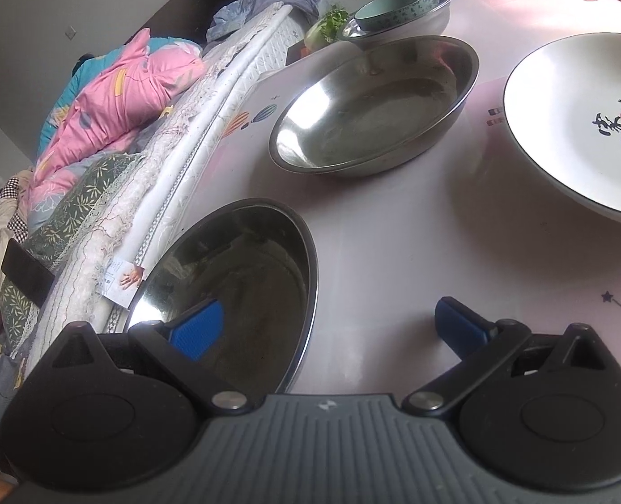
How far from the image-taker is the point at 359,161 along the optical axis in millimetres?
213

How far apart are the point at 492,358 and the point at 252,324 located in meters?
0.15

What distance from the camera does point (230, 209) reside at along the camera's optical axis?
0.22 m

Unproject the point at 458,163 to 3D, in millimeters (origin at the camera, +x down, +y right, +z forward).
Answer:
(-58, 99, 203)

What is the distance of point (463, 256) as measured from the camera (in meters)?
0.17

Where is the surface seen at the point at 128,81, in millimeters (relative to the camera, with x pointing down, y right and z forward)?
(-436, -489, 706)

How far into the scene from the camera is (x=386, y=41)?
31.2 cm

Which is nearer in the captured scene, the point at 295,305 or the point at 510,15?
the point at 295,305

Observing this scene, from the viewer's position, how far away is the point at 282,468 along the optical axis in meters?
0.04

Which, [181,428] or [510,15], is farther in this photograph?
[510,15]

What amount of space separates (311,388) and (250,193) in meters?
0.21

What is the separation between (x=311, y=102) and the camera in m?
0.32

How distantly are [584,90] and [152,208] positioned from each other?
0.55m

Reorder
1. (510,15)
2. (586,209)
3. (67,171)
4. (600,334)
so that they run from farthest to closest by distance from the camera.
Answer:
(67,171) > (510,15) > (586,209) > (600,334)

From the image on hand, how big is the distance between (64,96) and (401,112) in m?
1.33

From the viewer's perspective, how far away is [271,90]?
49.8 cm

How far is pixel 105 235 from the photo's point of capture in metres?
0.38

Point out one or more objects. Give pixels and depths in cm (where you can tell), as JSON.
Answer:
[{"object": "white plate", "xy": [601, 130], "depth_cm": 14.2}, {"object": "teal bowl", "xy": [395, 10]}, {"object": "pink quilt", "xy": [117, 103], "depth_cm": 71.4}]
